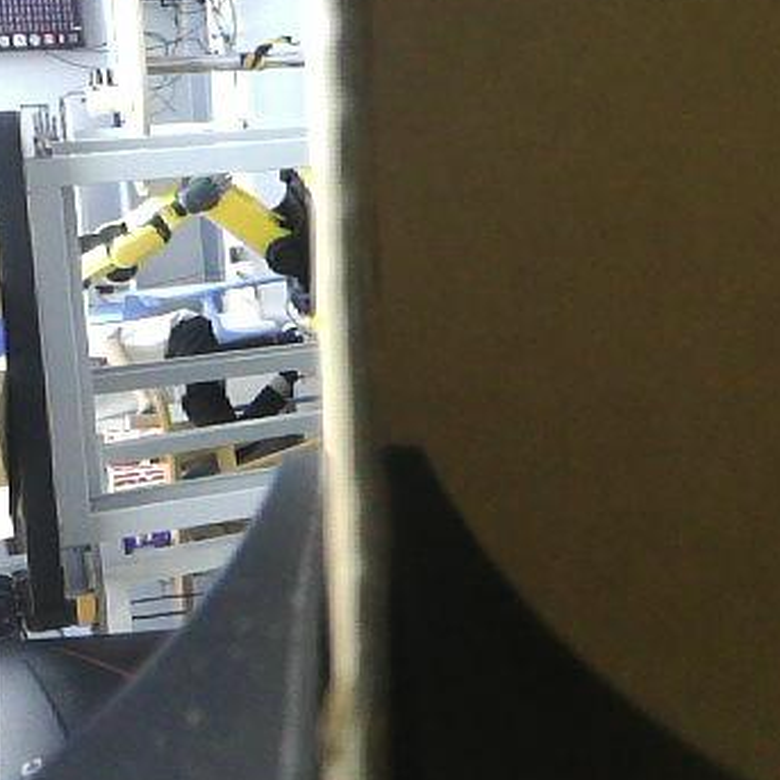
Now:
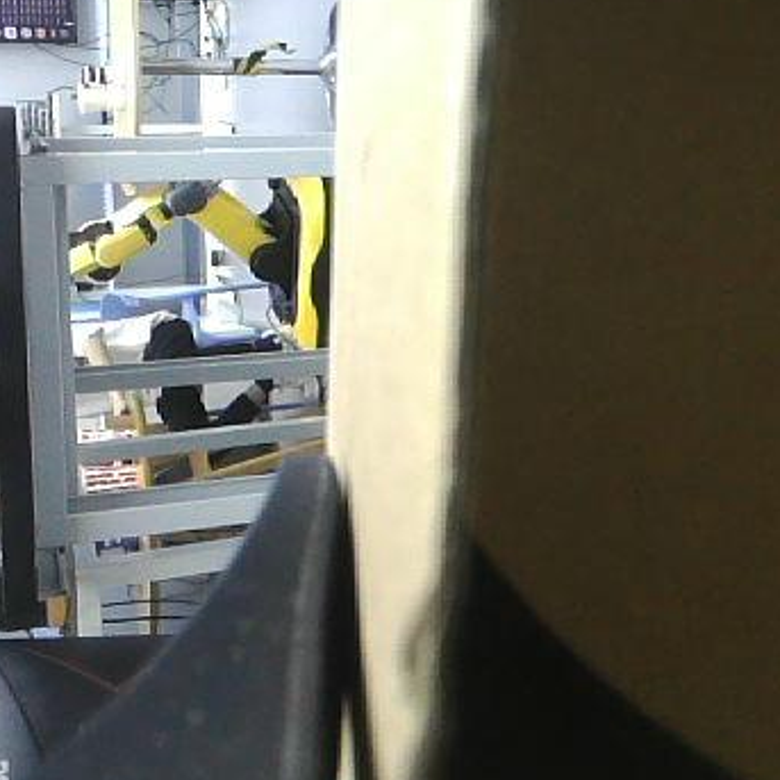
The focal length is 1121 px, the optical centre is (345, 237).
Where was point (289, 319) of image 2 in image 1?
[308, 311]
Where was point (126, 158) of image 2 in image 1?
[134, 156]
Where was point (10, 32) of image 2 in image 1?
[19, 40]
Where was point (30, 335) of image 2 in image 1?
[44, 337]
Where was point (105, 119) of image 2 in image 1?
[118, 121]
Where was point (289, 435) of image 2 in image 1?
[313, 426]
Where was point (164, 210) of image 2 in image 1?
[177, 208]
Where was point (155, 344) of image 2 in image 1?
[176, 342]
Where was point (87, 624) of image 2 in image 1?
[117, 621]
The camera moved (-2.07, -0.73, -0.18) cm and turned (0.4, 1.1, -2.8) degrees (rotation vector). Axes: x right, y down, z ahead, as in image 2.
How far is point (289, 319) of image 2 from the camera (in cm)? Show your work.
Same point in image 1: (308, 311)
Lens distortion: small
Corrected for the turn = (308, 311) rotated by (-0.4, -1.1, 2.8) degrees = (283, 317)
Shift in x = 283 − 289 = -6 px, too small to triangulate
Estimated depth ≈ 354.1 cm
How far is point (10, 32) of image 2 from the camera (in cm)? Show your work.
Same point in image 1: (19, 40)
Lens distortion: small
Corrected for the turn = (19, 40) rotated by (-0.4, -1.1, 2.8) degrees = (6, 31)
Shift in x = 6 − 10 = -4 px, too small to triangulate
Estimated depth ≈ 525.4 cm
